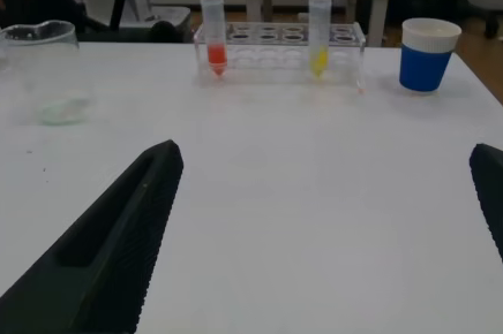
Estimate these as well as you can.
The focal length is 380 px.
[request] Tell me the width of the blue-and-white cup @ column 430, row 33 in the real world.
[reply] roughly 63 millimetres
